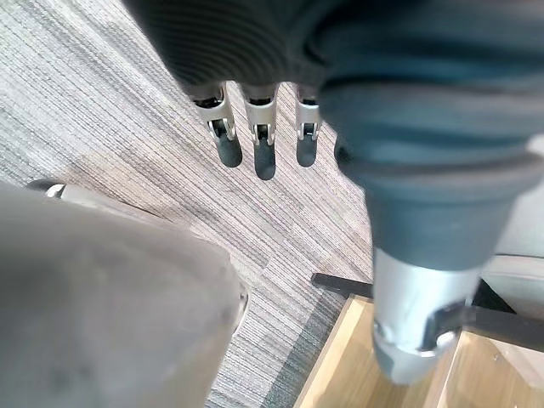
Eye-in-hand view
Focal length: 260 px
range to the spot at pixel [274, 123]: 14.1 cm
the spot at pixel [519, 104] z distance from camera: 3.9 cm
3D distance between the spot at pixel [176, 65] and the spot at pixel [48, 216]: 10.9 cm
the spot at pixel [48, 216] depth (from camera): 13.1 cm
